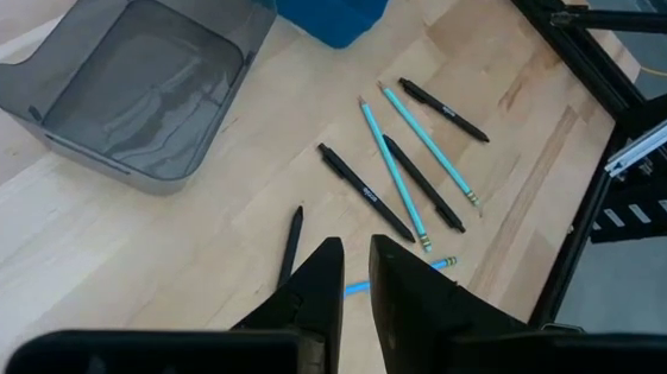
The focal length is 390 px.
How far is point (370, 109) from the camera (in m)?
0.442
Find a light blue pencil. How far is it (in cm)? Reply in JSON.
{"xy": [364, 106], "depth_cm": 43.6}
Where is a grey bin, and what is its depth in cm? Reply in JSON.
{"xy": [119, 93], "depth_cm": 34.2}
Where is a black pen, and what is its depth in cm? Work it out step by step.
Pixel: (333, 160)
Edge pixels: (319, 146), (414, 241)
Apparent span = sqrt((414 - 319)**2 + (241 - 146)**2) = 134 px
Actual span ~ 14.3 cm
Depth = focal length * actual span / apparent span = 390 * 14.3 / 134 = 41.6 cm
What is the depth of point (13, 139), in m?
0.302
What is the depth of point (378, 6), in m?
0.399
